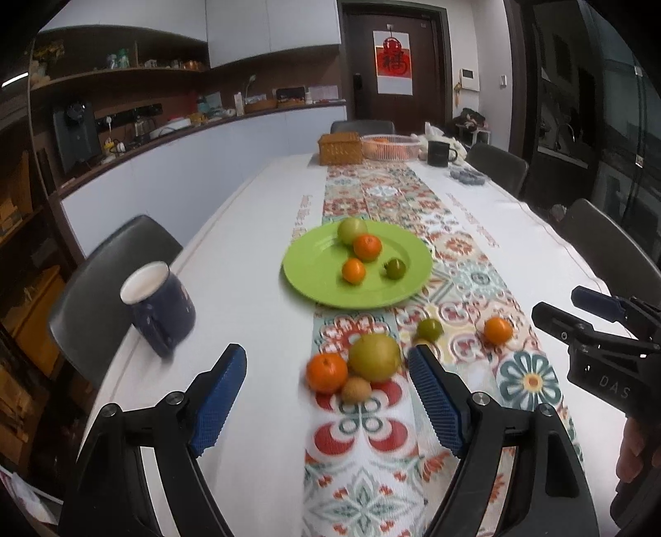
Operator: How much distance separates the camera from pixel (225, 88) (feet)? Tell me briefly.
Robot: About 5 ft from the camera.
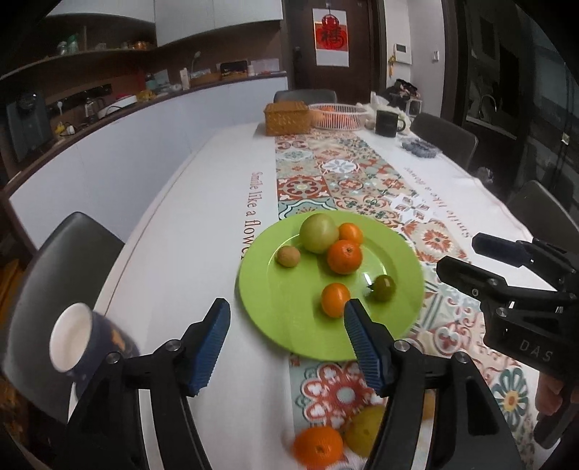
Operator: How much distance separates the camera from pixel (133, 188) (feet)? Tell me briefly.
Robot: About 3 ft from the camera.
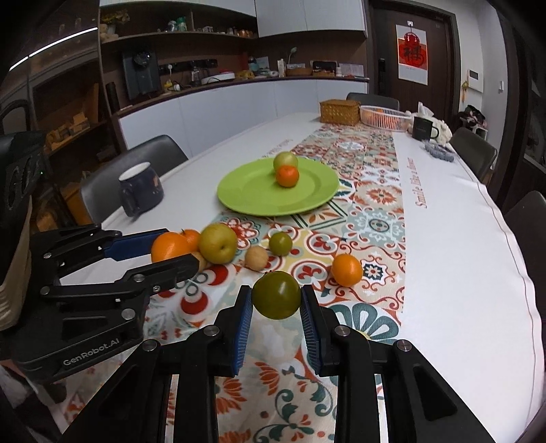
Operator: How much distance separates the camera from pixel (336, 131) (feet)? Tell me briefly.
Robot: About 2 ft from the camera.
